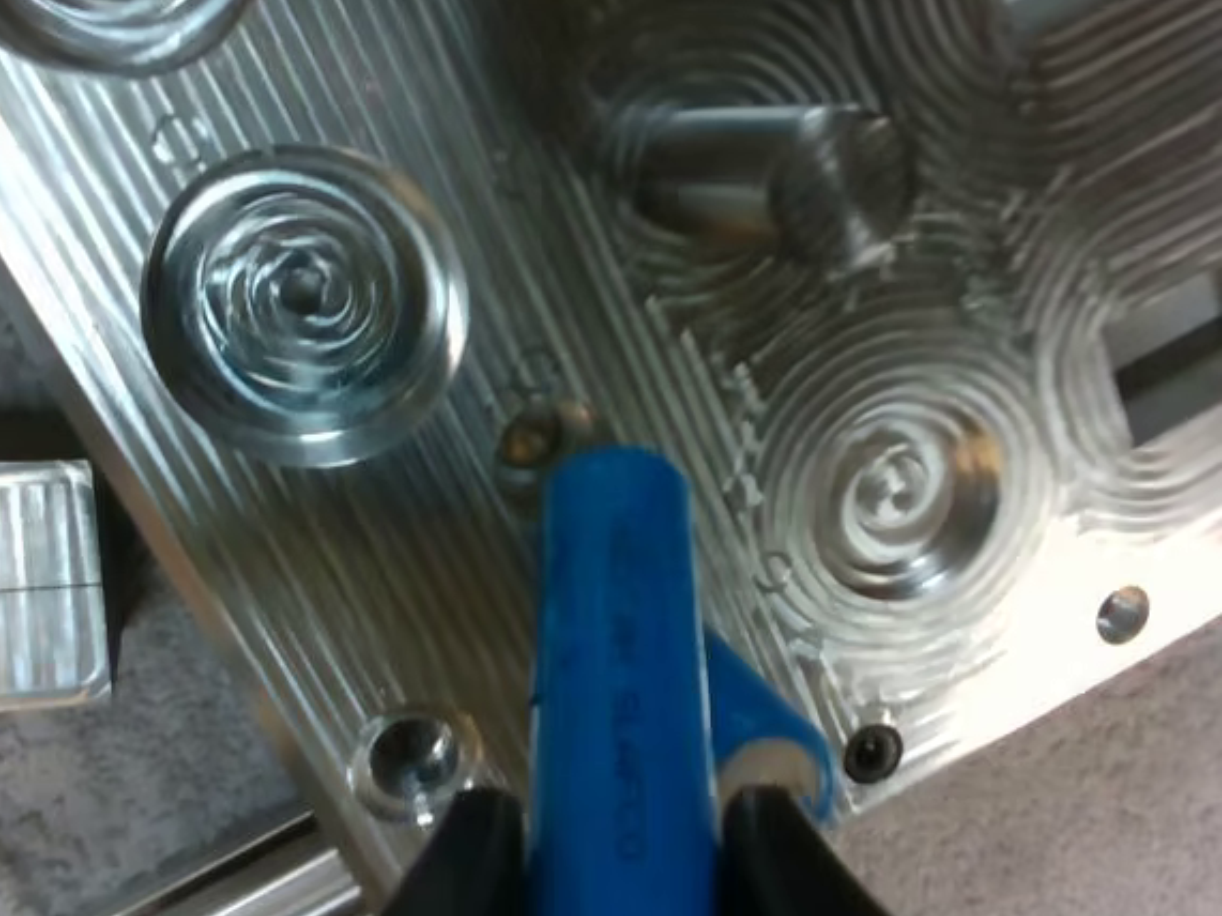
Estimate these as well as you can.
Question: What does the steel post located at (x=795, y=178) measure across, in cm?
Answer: 1.6 cm

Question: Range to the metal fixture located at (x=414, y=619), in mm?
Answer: 182 mm

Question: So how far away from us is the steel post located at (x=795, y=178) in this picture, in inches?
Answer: 5.3 in

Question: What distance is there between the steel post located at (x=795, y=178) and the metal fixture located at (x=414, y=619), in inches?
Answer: 3.2 in

